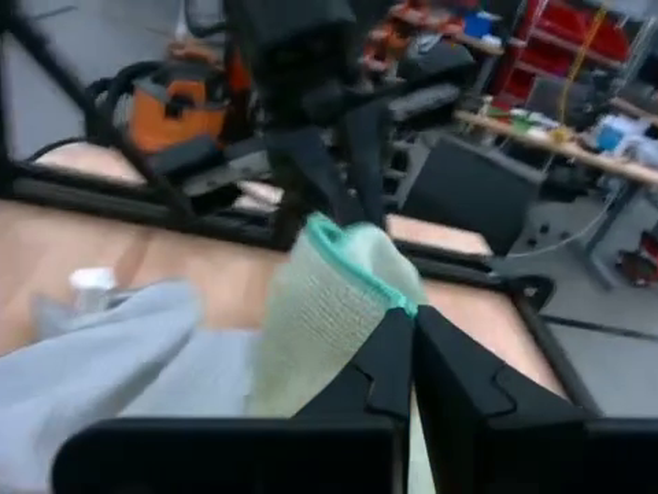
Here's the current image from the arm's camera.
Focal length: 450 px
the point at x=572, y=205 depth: 346.5 cm
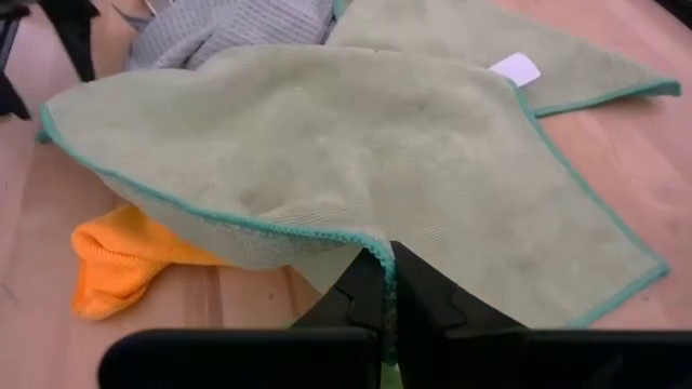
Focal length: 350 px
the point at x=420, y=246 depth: 24.5 cm
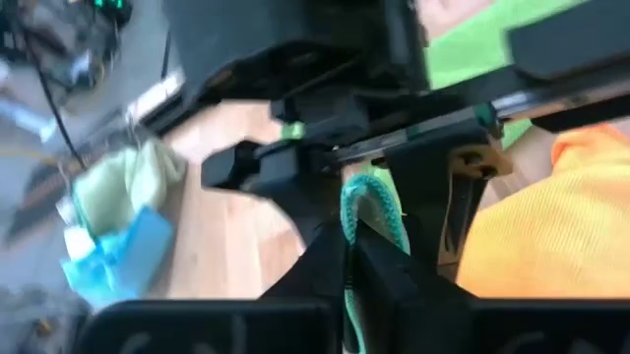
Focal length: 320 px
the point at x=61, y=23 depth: 333.2 cm
